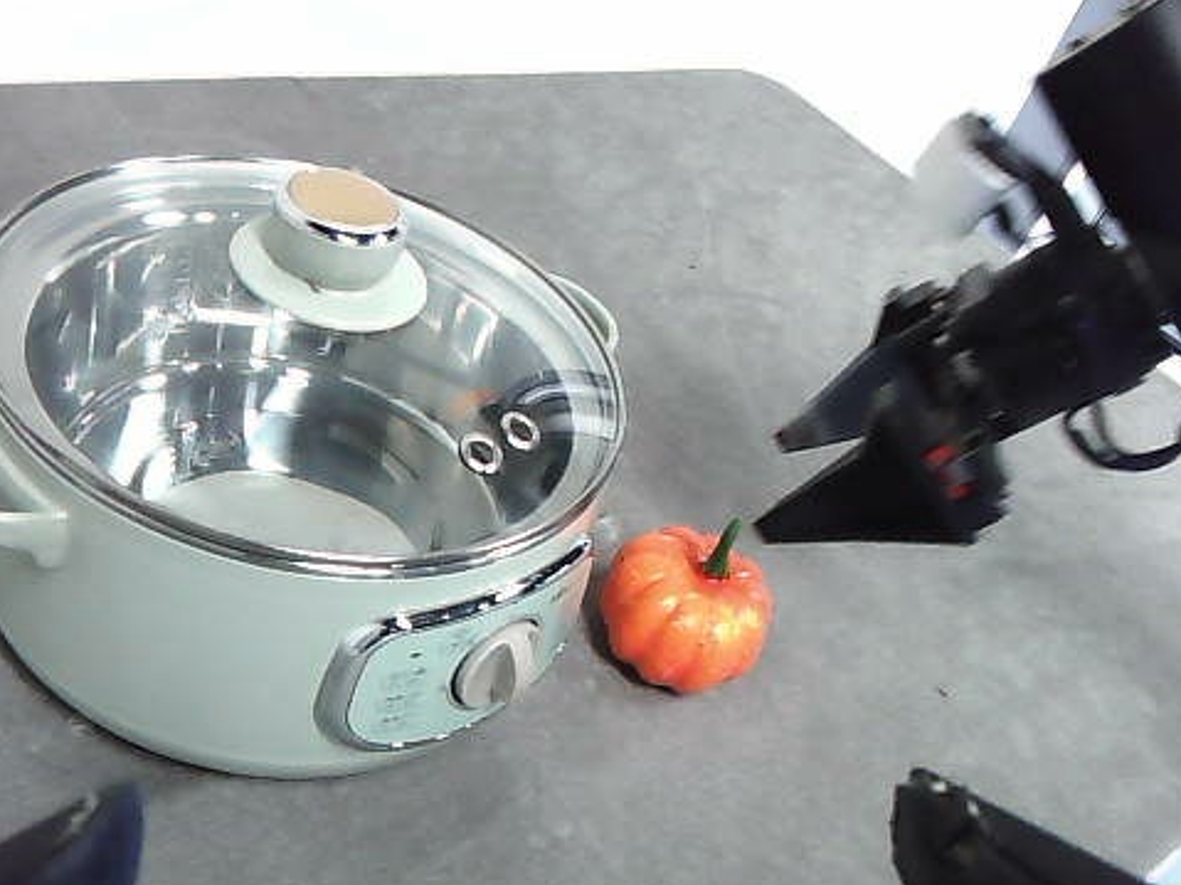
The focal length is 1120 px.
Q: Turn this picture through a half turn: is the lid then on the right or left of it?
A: right
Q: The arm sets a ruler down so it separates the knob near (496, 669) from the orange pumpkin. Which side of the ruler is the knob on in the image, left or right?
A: left
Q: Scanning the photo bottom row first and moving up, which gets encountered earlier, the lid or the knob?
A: the knob
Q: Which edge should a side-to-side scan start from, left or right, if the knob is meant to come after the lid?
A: left
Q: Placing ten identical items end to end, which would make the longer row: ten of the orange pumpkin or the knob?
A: the orange pumpkin
